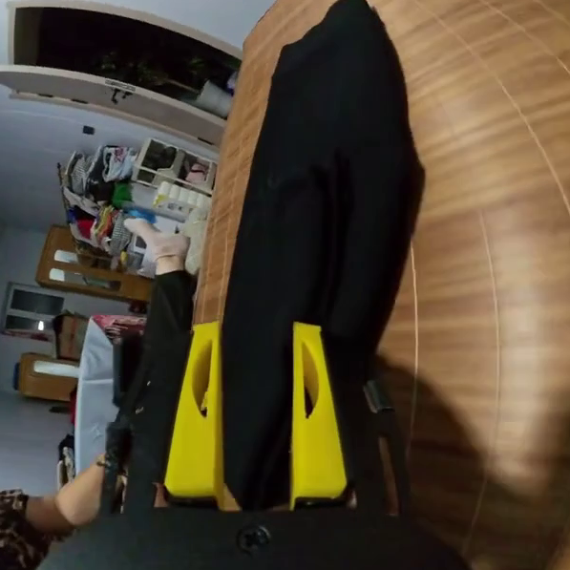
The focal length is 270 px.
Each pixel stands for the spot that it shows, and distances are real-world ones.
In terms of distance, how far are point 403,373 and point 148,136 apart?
9.358 feet

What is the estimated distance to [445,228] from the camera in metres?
0.207

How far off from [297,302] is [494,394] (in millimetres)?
184

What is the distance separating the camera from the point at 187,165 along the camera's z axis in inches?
95.79

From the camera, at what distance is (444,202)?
211 millimetres

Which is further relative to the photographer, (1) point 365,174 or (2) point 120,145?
(2) point 120,145

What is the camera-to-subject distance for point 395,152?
0.234 meters

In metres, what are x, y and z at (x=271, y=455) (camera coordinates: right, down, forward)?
(-0.011, 0.164, 0.224)

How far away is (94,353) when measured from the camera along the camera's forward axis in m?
1.163

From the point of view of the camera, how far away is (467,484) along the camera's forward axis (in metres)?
0.132

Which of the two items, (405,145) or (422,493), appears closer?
(422,493)

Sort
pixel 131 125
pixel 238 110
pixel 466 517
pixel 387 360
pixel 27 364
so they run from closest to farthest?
pixel 466 517 < pixel 387 360 < pixel 238 110 < pixel 131 125 < pixel 27 364

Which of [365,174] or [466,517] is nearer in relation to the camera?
[466,517]

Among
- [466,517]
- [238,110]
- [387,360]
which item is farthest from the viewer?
[238,110]

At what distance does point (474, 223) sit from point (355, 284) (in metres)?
0.114

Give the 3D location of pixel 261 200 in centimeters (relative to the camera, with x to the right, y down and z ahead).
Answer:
(-3.1, -11.8, 36.6)

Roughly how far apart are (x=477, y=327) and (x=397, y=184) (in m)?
0.136

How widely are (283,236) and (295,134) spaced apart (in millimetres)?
162

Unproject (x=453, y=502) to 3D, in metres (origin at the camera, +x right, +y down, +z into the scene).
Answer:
(0.132, 0.150, 0.132)

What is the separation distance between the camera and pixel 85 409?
943 millimetres

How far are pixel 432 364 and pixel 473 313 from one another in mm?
50

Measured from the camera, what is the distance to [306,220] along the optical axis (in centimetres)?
26.9

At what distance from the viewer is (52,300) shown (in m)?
3.701
